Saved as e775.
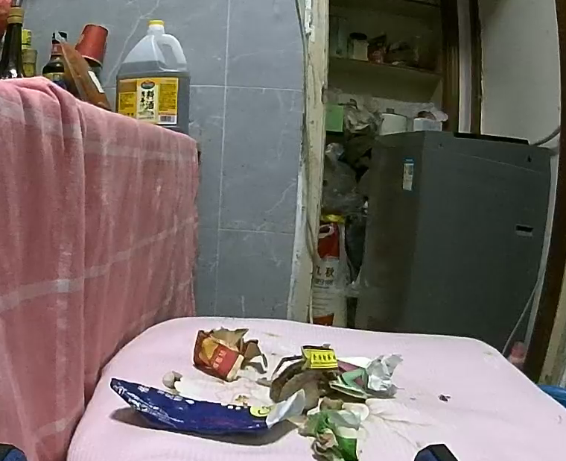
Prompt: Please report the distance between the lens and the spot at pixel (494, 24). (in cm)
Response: 175 cm

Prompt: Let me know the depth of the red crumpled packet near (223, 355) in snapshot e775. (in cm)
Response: 39 cm

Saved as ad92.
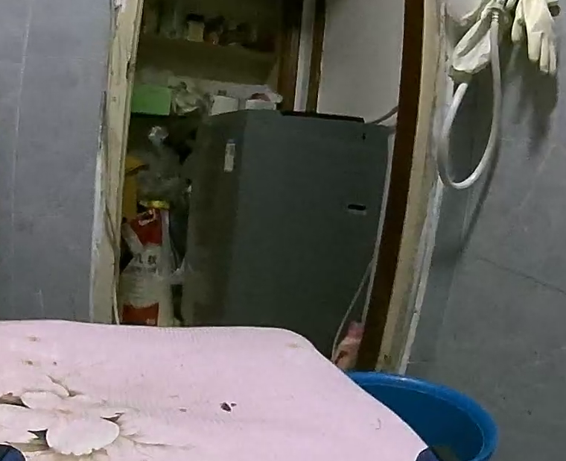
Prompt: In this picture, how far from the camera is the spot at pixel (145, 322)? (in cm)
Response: 173 cm

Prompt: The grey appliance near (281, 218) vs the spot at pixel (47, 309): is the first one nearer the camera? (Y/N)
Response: N

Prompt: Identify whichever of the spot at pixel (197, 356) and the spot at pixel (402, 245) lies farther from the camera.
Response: the spot at pixel (402, 245)

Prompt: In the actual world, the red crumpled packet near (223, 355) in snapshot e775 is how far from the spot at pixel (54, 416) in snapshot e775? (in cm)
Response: 16 cm

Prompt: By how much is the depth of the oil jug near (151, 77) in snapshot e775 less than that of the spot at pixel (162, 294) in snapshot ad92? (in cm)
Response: 97 cm

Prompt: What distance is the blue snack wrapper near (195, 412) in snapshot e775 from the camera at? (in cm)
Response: 31 cm

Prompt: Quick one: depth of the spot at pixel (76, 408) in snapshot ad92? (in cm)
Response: 29 cm

